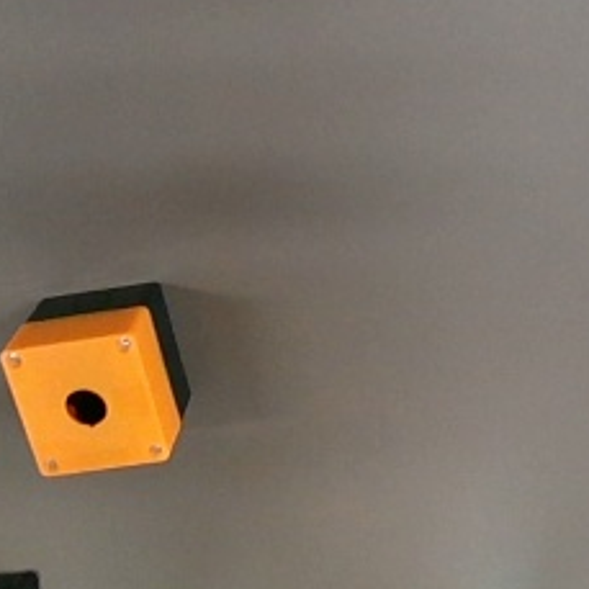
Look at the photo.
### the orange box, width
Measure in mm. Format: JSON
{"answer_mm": 91}

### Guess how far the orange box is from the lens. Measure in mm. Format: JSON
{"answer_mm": 509}

